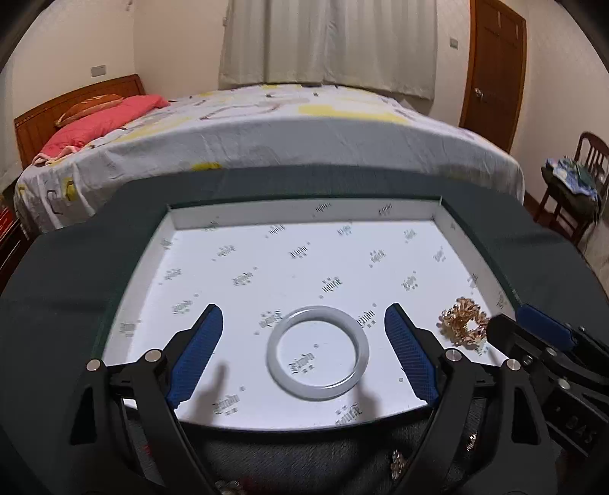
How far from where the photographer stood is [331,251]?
228mm

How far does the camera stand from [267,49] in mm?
1245

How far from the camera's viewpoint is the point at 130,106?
2.925 feet

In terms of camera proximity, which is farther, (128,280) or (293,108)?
(293,108)

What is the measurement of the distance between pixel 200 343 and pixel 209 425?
0.079 metres

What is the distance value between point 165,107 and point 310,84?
1031mm

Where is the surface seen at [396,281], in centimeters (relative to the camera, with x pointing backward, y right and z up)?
(-19.9, 8.2, -3.2)

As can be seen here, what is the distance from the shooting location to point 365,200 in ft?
0.819

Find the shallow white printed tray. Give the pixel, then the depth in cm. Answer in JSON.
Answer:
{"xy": [114, 301], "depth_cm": 13.9}

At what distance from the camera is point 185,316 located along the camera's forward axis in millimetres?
168

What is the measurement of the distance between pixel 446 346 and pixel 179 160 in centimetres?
56.4

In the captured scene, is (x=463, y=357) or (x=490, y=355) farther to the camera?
(x=490, y=355)

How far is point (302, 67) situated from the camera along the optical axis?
134.3 centimetres

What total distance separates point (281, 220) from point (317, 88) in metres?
1.406

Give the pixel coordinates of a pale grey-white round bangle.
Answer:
(318, 352)

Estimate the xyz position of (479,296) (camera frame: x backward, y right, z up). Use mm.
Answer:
(-181, 172, -50)

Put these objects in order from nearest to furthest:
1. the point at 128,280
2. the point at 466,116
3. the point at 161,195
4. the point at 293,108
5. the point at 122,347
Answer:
the point at 122,347, the point at 128,280, the point at 161,195, the point at 293,108, the point at 466,116

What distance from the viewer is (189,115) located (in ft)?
1.970

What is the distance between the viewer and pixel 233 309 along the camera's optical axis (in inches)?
6.96
